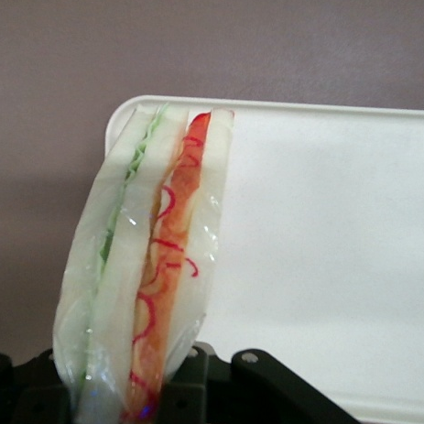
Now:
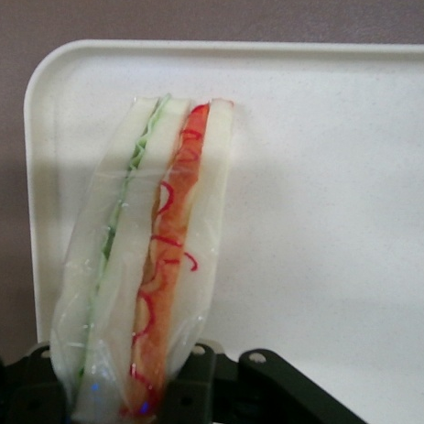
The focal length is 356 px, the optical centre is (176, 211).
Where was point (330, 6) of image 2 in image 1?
[294, 79]
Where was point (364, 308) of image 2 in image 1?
[317, 264]
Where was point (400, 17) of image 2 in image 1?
[334, 88]
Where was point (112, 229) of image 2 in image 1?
moved
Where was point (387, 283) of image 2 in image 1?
[330, 248]
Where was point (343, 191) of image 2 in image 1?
[303, 191]
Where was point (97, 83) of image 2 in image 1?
hidden
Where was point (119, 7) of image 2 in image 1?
[164, 74]
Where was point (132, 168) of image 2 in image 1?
moved
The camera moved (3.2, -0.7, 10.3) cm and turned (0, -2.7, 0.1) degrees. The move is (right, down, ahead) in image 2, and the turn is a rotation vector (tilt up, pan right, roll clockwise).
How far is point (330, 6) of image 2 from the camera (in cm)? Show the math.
Same point in image 1: (294, 79)
Lens distortion: small
With the camera's turn undone = (294, 79) rotated by (0, 2.7, -0.1) degrees = (313, 77)
Shift in y = 77 - 6 = 71 px
Pixels from centre = 77 - 211 = -134 px
Depth = (focal length × move down - pixels from centre × move ahead) / shift = (356 × (-0.7) - (-134) × 10.3) / 71 = (-249.2 - (-1380.2)) / 71 = 1131 / 71 = 15.9 cm
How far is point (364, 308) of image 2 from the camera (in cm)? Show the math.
Same point in image 1: (317, 264)
Lens distortion: small
With the camera's turn undone = (317, 264) rotated by (0, 2.7, -0.1) degrees = (337, 265)
Shift in y = 265 - 308 = -43 px
Pixels from centre = 265 - 211 = 54 px
Depth = (focal length × move down - pixels from centre × move ahead) / shift = (356 × (-0.7) - 54 × 10.3) / (-43) = (-249.2 - 556.2) / (-43) = -805.4 / (-43) = 18.7 cm
